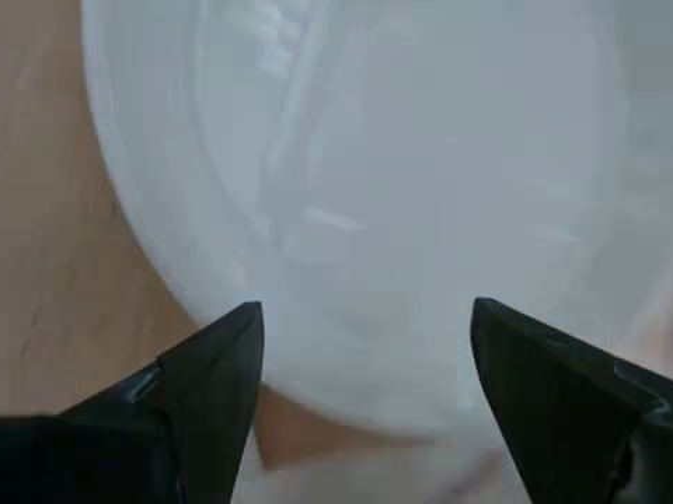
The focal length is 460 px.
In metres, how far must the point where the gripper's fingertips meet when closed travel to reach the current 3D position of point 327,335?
0.05

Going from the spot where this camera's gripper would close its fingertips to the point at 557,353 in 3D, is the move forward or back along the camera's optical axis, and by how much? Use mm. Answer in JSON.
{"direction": "back", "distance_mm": 33}

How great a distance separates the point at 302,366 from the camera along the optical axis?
0.15 metres

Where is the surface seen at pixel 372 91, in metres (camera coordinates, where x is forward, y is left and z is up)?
(0.162, -0.013, 0.057)

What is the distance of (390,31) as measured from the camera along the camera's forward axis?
16.5cm

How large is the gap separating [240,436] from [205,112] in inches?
3.77

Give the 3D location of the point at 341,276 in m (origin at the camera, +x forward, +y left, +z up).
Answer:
(0.160, -0.002, -0.009)

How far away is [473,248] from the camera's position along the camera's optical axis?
0.18m

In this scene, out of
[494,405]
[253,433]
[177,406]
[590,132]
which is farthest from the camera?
[590,132]

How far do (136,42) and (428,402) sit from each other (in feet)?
0.51

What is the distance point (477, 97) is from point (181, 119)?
0.12 m

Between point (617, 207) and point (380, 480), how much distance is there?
0.16 m

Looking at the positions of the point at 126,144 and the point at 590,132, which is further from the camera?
the point at 590,132

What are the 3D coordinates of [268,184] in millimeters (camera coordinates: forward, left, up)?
(147, 22, 22)

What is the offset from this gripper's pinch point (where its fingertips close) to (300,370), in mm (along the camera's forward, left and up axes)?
(44, 19, -22)

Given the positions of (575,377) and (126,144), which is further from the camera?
(126,144)

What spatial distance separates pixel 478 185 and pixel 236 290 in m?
0.10

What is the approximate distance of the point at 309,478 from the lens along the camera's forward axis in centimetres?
16.1

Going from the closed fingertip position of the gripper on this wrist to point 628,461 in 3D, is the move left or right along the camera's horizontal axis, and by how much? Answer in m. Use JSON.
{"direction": "right", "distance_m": 0.031}

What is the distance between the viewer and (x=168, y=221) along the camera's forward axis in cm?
13.5

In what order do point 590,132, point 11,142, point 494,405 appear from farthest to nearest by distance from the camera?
point 590,132 > point 11,142 > point 494,405

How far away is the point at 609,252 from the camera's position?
21.1 cm

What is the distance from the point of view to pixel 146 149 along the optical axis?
0.426 ft

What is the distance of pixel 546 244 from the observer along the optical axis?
20.0 cm

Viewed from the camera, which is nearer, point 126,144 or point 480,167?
point 126,144

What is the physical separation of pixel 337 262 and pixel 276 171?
37mm

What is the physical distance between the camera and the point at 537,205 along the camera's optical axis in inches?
7.75
